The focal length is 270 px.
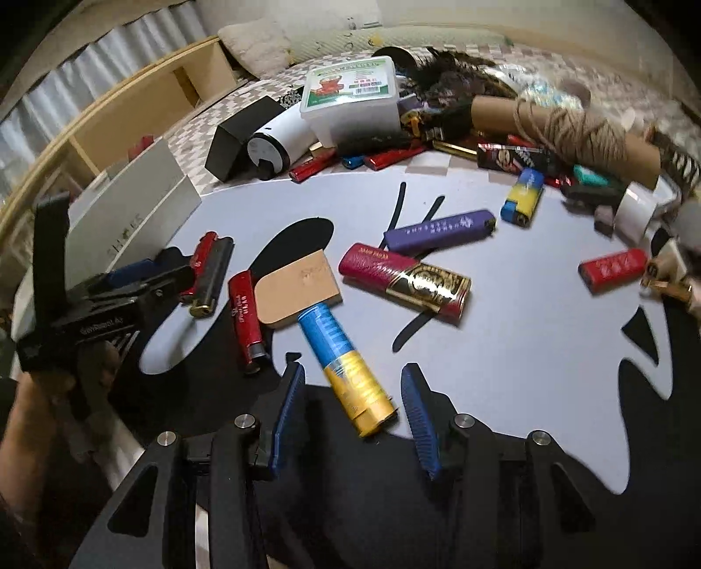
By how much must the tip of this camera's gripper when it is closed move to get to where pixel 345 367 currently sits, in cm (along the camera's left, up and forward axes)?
(0.5, 0.4, 0.2)

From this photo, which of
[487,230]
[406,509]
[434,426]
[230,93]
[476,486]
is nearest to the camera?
[476,486]

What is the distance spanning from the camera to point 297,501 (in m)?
0.108

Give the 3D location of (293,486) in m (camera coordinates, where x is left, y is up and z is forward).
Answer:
(0.030, -0.095, 0.113)

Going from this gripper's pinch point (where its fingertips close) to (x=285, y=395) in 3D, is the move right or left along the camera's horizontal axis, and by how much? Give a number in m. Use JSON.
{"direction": "left", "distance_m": 0.024}

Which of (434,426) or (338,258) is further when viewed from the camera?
(338,258)

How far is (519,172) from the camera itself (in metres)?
0.196

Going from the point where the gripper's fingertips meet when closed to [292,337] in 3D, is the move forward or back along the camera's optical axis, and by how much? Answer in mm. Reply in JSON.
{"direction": "forward", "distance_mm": 32}

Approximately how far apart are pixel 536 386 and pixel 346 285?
12.7 cm

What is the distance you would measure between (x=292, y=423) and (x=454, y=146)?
28.2 cm

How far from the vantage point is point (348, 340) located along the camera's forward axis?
0.471 feet

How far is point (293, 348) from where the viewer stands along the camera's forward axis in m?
0.157

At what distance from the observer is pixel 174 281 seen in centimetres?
16.4

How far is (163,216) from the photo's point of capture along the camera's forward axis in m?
0.275

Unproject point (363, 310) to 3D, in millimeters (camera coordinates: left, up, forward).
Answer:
(-7, -5, 160)

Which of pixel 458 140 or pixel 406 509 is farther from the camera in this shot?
pixel 458 140

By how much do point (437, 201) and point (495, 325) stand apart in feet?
0.366

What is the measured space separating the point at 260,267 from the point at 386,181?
0.132 metres

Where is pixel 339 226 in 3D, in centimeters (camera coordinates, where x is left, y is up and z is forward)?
(1.0, 5.8, 20.5)

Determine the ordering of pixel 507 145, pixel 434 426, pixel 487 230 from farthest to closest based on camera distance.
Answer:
1. pixel 507 145
2. pixel 487 230
3. pixel 434 426

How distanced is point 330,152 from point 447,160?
12.7cm

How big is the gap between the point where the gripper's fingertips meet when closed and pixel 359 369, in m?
0.004

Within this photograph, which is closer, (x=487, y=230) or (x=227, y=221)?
(x=487, y=230)

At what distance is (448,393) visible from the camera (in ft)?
0.398

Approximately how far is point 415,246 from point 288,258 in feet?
0.311

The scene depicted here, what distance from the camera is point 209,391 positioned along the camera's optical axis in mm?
153

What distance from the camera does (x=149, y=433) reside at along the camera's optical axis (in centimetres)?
14.3
